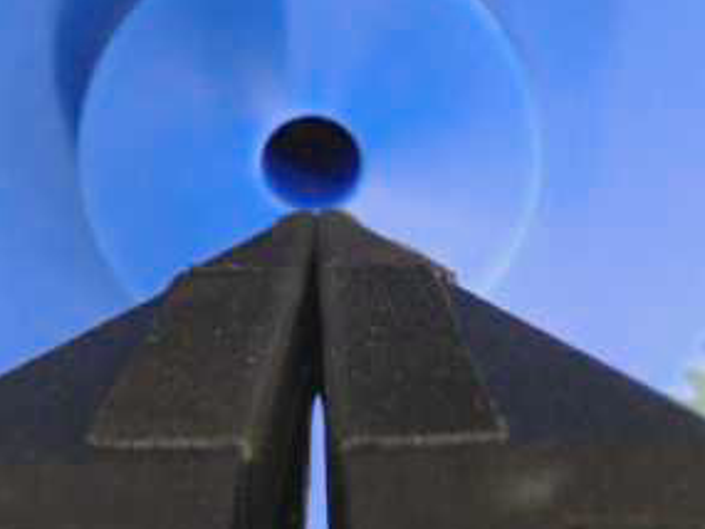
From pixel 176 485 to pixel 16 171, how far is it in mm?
110

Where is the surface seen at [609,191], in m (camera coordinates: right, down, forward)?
(0.033, -0.009, 0.202)

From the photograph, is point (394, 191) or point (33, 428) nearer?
point (33, 428)

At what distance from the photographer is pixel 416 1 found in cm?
18.4

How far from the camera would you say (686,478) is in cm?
9.3

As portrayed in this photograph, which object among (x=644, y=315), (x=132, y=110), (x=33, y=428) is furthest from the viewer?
(x=644, y=315)

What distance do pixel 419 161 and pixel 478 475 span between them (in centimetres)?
10.0

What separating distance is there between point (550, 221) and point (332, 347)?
0.09 m

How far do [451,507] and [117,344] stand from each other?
3.8 centimetres

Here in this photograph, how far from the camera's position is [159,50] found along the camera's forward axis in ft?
0.61

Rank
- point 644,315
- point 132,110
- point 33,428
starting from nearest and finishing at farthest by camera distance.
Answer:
point 33,428 < point 132,110 < point 644,315

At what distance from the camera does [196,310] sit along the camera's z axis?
12.9cm

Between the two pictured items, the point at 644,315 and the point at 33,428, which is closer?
the point at 33,428

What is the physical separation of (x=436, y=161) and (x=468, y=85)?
0.034 feet

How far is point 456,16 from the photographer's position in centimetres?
18.5

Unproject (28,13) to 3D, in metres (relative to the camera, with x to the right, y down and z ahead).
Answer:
(-0.040, -0.031, 0.192)

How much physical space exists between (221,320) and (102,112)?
0.224 feet

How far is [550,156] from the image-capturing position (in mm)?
200

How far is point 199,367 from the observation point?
115mm

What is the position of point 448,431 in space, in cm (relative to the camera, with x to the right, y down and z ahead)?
(0.6, 1.1, 10.1)

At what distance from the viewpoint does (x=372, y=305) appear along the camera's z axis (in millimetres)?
129

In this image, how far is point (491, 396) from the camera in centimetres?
10.7
